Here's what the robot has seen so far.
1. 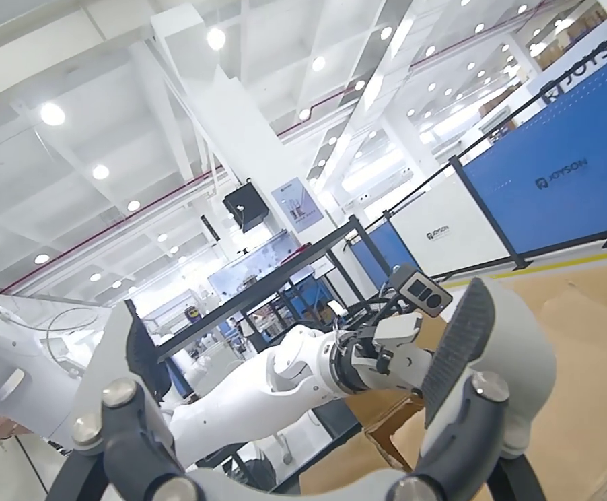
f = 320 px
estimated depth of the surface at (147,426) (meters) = 0.07
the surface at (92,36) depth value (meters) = 3.07
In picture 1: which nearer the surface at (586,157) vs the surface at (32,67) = surface at (586,157)
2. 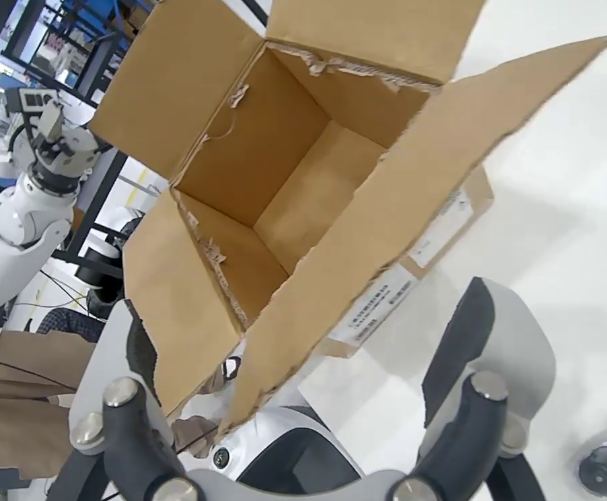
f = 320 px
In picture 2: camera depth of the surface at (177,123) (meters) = 0.45
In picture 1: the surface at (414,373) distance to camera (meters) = 0.29
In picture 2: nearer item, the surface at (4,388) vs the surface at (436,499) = surface at (436,499)
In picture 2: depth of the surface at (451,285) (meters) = 0.32
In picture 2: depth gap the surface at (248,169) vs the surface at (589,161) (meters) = 0.23
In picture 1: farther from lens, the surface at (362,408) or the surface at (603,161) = surface at (603,161)
